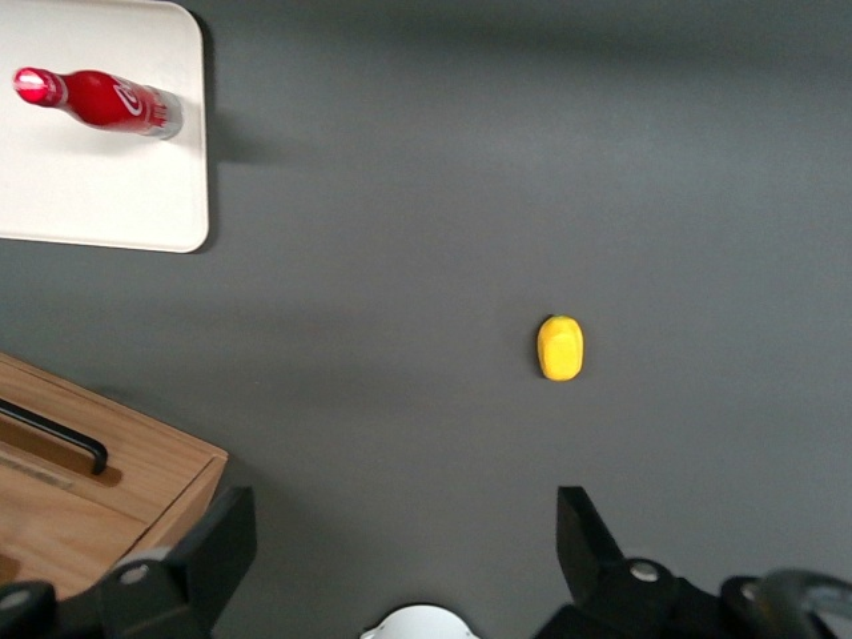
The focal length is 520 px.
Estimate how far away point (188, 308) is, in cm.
63.1
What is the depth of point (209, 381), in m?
0.655
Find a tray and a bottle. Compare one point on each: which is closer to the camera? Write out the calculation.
Tray: at (77, 185), depth ≈ 59.5 cm
Bottle: at (111, 103), depth ≈ 45.8 cm
Comparison: 45.8 < 59.5
Answer: bottle
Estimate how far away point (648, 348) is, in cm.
63.2
